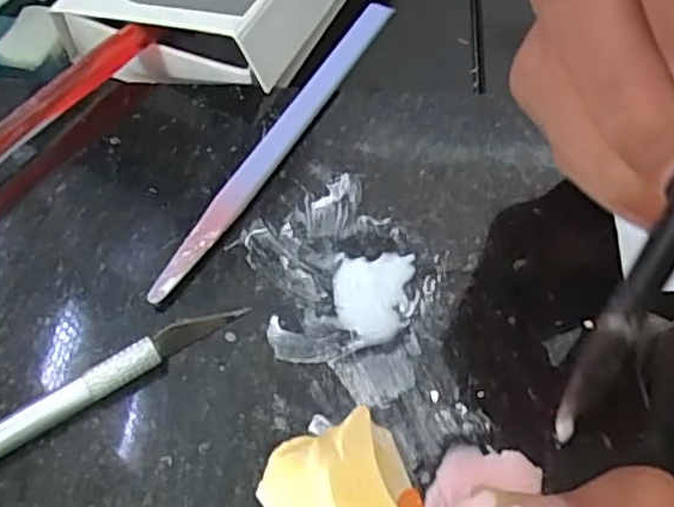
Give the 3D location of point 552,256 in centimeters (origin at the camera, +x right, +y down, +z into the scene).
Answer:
(6.1, 0.1, 19.7)

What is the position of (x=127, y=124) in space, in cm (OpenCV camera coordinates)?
(-7.1, -4.4, 22.7)

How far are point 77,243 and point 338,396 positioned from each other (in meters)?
0.09

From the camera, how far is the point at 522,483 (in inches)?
6.47

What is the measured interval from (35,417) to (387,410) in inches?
3.47

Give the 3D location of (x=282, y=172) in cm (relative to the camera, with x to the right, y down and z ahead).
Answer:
(-1.7, -2.5, 21.4)

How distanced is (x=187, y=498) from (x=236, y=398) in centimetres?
2.6

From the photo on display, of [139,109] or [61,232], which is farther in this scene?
[139,109]

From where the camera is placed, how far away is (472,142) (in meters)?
0.22

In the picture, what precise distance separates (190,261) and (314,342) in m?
0.04

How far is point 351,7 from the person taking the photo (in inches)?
11.74

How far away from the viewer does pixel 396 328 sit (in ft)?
0.61

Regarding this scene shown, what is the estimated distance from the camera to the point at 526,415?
0.17m

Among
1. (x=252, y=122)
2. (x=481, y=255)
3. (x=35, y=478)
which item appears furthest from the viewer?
(x=252, y=122)

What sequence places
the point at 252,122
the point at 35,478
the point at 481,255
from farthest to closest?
the point at 252,122 > the point at 481,255 > the point at 35,478

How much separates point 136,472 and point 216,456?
20 mm

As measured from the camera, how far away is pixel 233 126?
0.741 ft

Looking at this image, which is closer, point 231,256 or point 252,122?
point 231,256

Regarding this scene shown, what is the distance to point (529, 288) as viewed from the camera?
7.54 inches

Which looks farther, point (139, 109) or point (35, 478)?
point (139, 109)

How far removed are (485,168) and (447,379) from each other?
0.07 meters

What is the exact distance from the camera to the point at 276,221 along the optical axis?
205 mm

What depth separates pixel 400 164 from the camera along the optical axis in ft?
0.71
